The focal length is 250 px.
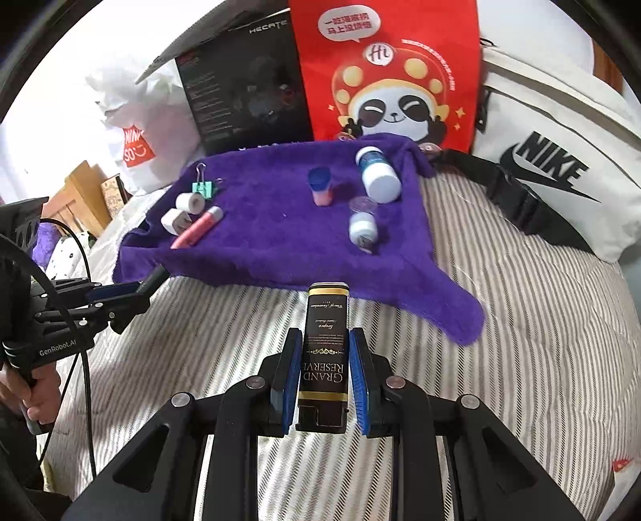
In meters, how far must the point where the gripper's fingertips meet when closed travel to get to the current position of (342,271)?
0.051

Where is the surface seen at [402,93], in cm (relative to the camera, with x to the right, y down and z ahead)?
(9.6, -22.0, 23.5)

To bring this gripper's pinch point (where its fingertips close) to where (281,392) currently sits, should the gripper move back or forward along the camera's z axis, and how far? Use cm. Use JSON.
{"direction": "back", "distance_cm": 5.6}

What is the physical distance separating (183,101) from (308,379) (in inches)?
18.29

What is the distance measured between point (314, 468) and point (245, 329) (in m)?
0.115

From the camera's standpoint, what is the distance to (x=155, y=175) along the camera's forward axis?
0.358 meters

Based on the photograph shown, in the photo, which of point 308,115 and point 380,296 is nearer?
point 380,296

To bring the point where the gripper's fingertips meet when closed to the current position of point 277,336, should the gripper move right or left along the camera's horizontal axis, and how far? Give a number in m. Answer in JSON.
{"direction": "left", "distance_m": 0.036}

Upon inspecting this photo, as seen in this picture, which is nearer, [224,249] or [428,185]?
[224,249]

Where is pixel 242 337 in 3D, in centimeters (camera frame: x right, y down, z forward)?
(-6.4, 5.1, 17.7)

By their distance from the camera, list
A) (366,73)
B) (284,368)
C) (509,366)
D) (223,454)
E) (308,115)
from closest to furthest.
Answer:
(223,454) → (284,368) → (509,366) → (366,73) → (308,115)

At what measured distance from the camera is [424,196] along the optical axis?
25.5 centimetres

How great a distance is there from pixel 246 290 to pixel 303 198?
127mm

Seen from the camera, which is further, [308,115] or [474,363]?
[308,115]

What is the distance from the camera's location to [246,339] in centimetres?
17.6

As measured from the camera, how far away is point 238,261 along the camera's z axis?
181 mm

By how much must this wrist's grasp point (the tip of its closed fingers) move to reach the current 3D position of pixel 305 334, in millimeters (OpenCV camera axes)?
(-11, -6, -11)

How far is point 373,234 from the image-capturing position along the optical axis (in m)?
0.198

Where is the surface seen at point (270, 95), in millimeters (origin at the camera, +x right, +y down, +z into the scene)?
(-81, -257, 287)

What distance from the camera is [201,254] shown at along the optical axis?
18.8 cm

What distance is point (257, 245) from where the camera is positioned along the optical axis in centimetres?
23.4

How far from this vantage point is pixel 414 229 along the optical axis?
0.587 ft

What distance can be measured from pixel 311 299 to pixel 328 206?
150 mm

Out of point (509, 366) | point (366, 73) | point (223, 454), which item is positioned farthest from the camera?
point (366, 73)

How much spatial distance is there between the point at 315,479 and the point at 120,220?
1.749ft

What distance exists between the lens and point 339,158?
29.6 cm

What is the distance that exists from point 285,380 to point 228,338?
118 mm
